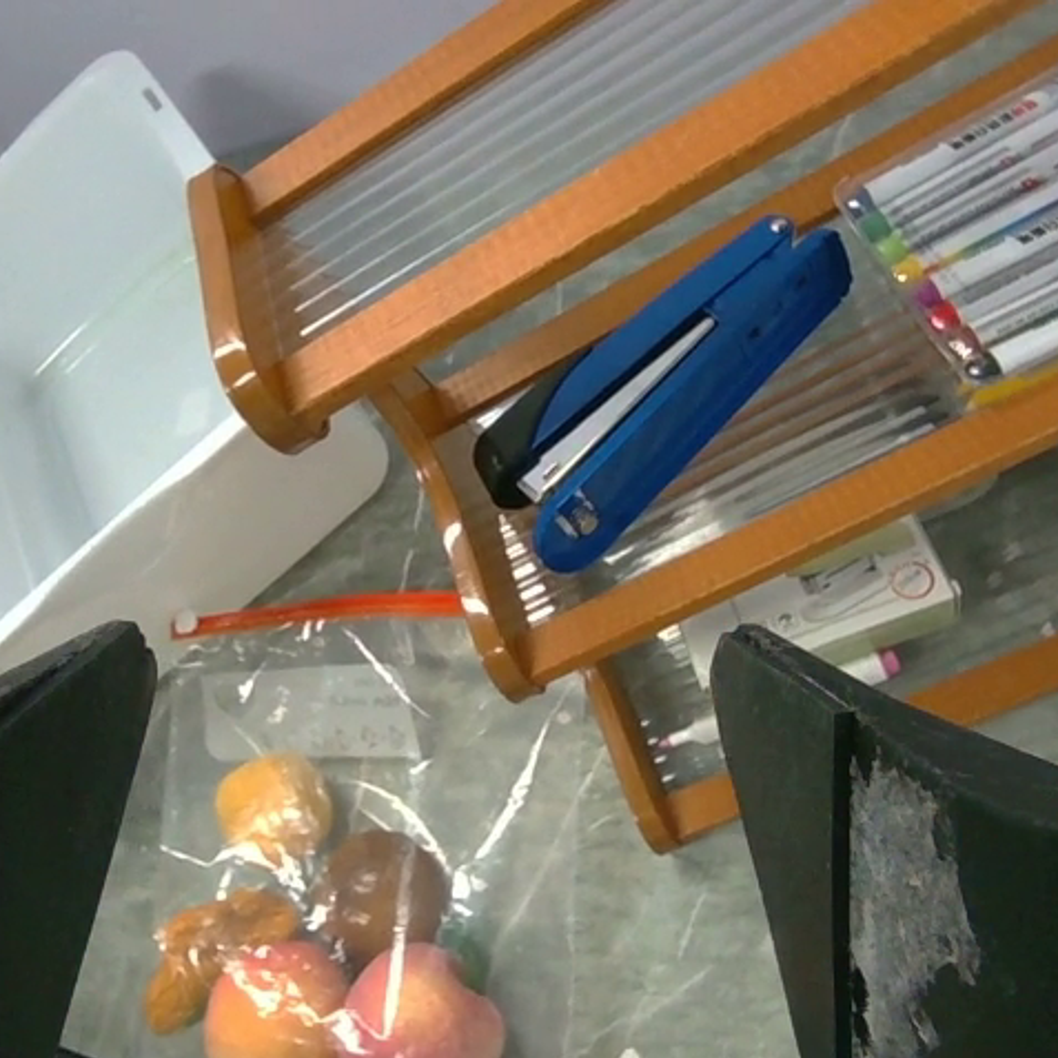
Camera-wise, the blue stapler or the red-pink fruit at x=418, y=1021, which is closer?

The blue stapler.

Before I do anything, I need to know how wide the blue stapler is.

Roughly 0.052 m.

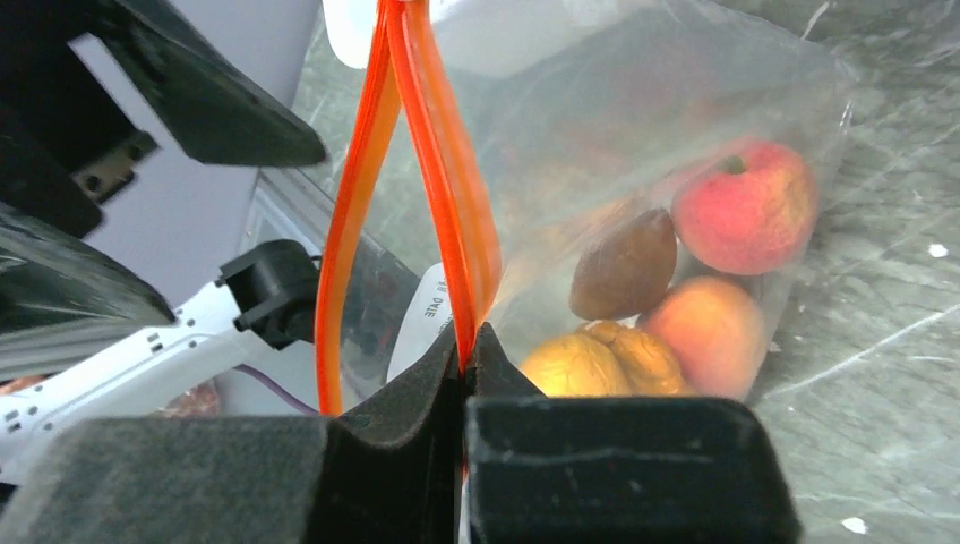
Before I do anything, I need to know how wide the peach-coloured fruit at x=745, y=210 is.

Roughly 0.072 m.

